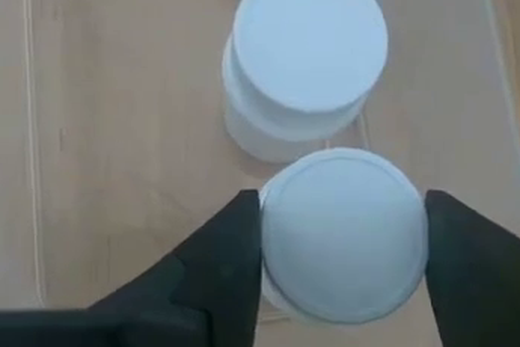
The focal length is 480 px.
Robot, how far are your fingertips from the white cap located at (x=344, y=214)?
Around 0.7 inches.

